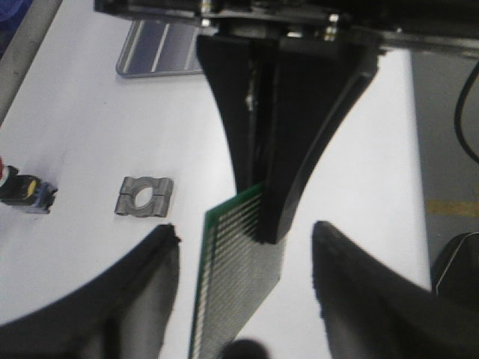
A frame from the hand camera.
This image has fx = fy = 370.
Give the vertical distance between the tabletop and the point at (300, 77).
About 21.3 cm.
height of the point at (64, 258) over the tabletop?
About 0.0 cm.
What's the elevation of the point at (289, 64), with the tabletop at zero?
About 21.5 cm.
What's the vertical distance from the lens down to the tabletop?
About 29.3 cm.
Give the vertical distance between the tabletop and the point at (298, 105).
About 20.6 cm.
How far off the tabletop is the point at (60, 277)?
About 0.0 cm.
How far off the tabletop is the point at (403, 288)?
About 20.6 cm.
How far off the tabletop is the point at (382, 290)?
About 20.7 cm.
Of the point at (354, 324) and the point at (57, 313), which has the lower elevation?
The point at (354, 324).
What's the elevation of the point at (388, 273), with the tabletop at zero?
About 20.0 cm.
